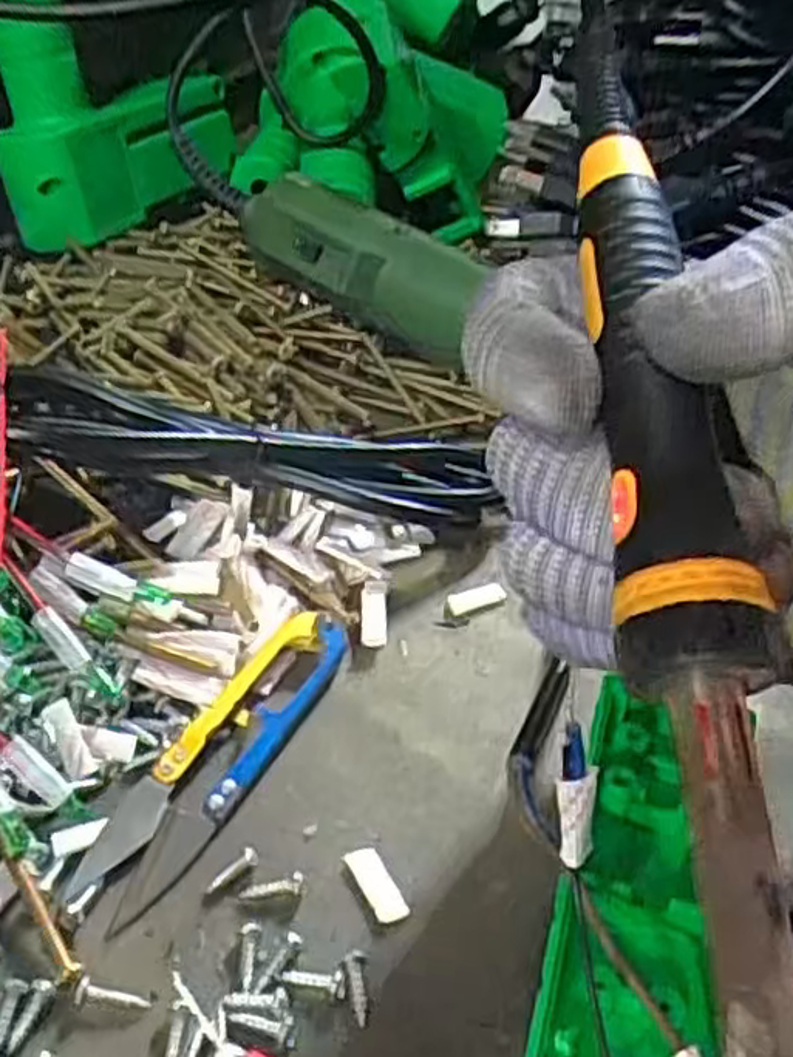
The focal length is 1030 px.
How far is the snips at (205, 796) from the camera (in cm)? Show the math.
Endpoints: (346, 628), (104, 936)
True size ~ 9.7 cm
Size in the image = sqrt((346 - 104)**2 + (936 - 628)**2) = 392 px
Distance from the camera = focal length * true size / size in the image = 1030 * 9.7 / 392 = 25.5 cm
